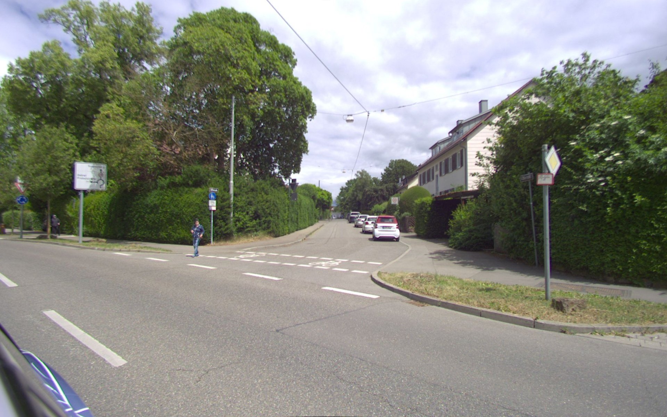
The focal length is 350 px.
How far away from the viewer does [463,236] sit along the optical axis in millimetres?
15246

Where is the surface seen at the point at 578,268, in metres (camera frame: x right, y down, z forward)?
(6.64, 1.57, 9.21)

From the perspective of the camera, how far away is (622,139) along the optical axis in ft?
27.7

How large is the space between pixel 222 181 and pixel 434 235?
1339cm

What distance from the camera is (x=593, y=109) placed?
9485 millimetres

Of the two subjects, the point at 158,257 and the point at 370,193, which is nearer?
the point at 158,257

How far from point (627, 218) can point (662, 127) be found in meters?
2.19

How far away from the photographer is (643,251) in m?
7.76

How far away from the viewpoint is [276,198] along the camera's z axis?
23.7 metres

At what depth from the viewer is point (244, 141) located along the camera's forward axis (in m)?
24.9

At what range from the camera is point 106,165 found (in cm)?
2037

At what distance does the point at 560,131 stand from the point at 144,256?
51.4 ft

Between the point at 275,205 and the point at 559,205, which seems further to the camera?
the point at 275,205

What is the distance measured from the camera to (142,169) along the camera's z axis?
2537 centimetres

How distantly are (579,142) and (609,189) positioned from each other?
145 centimetres

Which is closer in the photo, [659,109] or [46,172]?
[659,109]

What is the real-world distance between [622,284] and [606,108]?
4456mm

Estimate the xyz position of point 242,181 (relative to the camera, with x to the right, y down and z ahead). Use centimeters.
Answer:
(-529, -152, 2141)

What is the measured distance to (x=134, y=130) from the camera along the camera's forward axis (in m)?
18.8

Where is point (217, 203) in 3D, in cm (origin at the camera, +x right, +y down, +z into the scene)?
(-621, -23, 1937)

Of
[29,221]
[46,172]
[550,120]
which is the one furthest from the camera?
[29,221]

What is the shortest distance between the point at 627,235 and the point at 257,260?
10803mm

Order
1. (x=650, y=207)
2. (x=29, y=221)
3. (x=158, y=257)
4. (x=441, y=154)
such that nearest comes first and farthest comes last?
(x=650, y=207)
(x=158, y=257)
(x=441, y=154)
(x=29, y=221)
